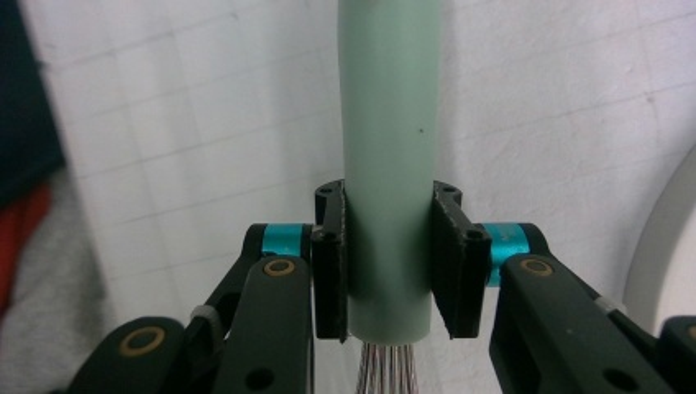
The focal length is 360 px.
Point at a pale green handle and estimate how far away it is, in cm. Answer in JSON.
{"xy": [388, 28], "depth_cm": 7.0}
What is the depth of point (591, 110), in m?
0.11
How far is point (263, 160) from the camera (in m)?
0.12
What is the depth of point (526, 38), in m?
0.11
